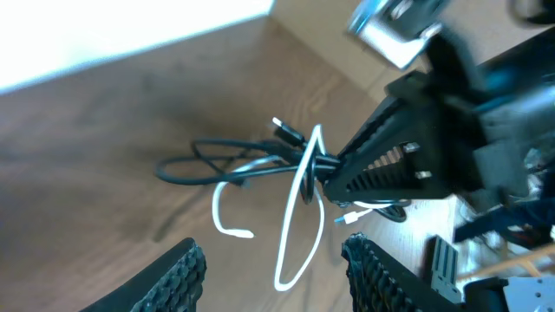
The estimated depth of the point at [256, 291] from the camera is 40 cm.
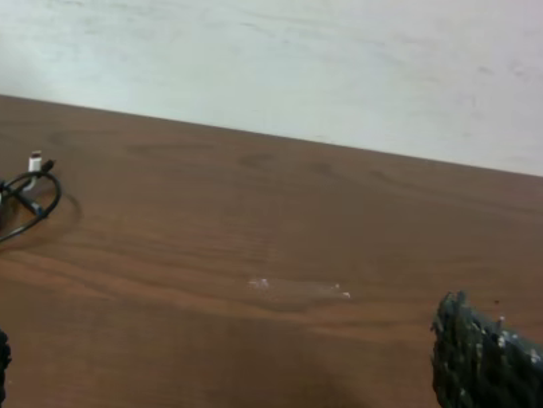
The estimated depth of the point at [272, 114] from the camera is 60 cm.
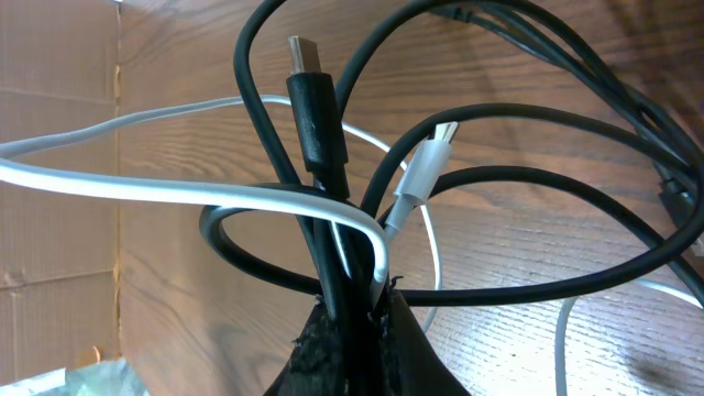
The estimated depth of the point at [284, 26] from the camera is 35 cm.
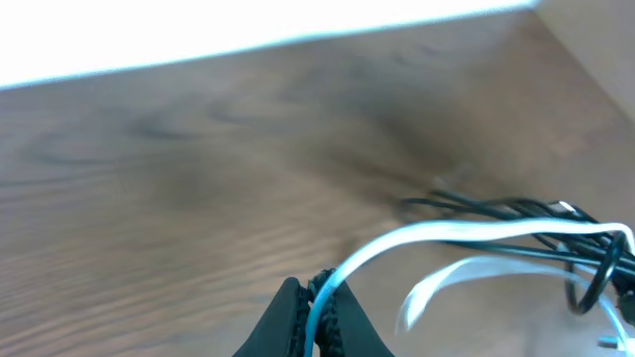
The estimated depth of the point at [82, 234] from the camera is 34 cm.
